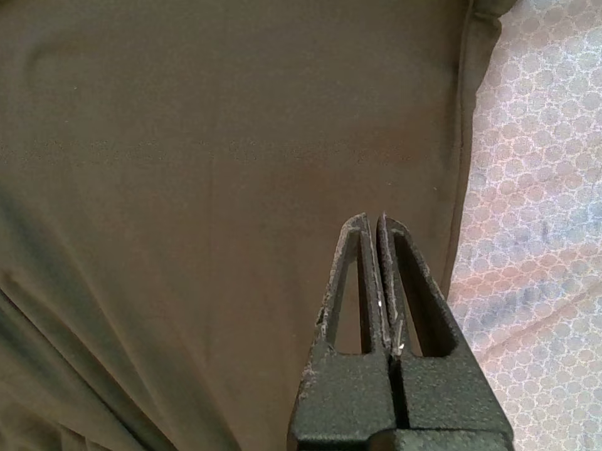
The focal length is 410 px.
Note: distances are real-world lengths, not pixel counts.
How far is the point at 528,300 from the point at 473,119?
87 millimetres

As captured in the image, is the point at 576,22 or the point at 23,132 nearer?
the point at 576,22

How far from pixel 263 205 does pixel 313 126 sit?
4.0cm

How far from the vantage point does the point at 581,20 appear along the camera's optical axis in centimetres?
14.3

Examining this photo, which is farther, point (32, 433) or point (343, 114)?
point (32, 433)

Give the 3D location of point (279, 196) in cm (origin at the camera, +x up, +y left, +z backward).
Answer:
(1.2, 0.9, -17.6)

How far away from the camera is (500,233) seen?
17.3 cm

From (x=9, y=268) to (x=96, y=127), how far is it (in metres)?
0.088

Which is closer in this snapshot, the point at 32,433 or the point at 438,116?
the point at 438,116

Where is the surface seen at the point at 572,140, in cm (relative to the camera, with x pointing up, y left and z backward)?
(3.5, -11.3, -15.7)

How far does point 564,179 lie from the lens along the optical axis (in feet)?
0.529

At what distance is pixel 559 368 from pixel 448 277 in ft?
0.244

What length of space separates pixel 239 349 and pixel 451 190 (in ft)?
0.404

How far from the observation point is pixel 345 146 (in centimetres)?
16.9

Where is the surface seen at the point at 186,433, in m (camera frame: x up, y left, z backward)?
(-0.109, 0.059, -0.217)

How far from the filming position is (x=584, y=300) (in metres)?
0.173

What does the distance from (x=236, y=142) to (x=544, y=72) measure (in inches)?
5.08

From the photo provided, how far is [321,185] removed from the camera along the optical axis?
170 millimetres

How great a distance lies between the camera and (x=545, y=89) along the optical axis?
6.06 inches

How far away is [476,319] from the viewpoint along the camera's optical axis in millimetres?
185

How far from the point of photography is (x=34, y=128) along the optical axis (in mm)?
198
